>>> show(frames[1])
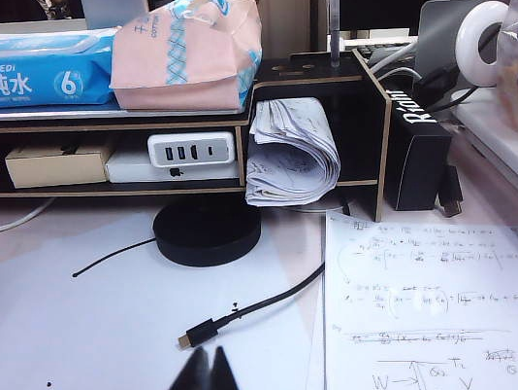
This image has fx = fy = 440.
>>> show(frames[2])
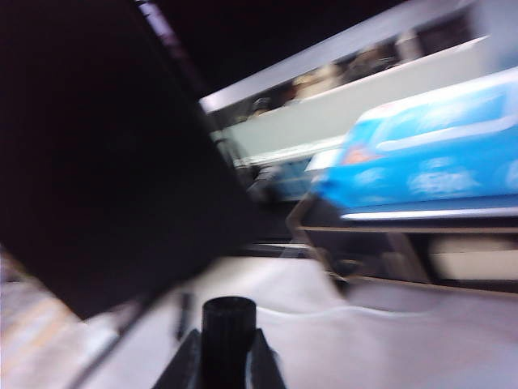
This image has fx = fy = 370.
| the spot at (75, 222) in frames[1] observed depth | 45.2 centimeters |
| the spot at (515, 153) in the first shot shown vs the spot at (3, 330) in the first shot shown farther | The spot at (515, 153) in the first shot shown |
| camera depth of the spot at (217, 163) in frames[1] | 41.1 centimeters |
